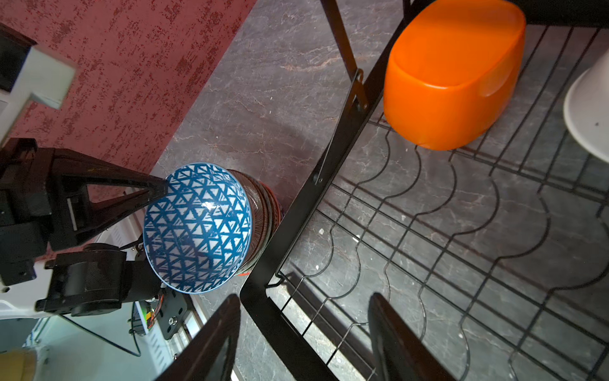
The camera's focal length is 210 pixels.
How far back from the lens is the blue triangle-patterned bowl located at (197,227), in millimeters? 247 mm
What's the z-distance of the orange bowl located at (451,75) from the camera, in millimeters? 168 mm
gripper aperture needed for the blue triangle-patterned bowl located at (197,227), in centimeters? 10.9 cm
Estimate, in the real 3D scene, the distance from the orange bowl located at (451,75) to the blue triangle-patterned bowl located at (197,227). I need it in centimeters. 28.0 cm
